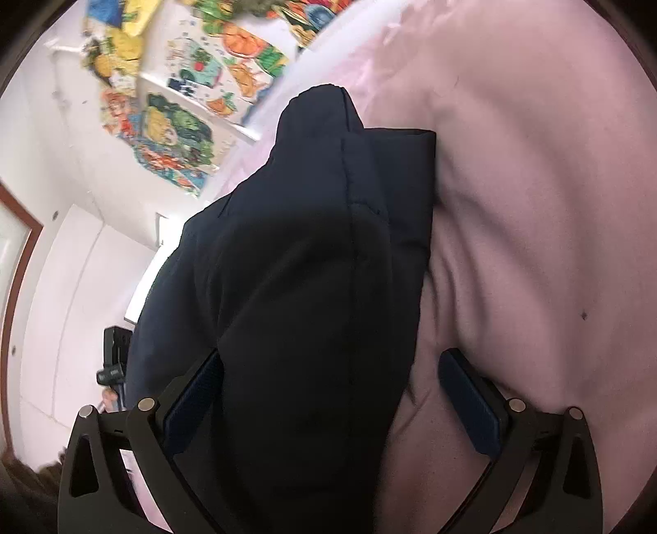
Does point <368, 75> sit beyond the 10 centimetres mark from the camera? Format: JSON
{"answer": true}
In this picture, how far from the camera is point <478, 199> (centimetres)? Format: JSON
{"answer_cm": 6.6}
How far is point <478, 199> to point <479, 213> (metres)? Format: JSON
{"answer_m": 0.005}
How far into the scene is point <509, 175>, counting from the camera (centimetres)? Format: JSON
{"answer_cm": 5.5}
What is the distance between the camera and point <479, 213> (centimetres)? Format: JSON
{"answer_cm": 6.5}
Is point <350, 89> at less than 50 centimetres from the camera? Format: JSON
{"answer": true}
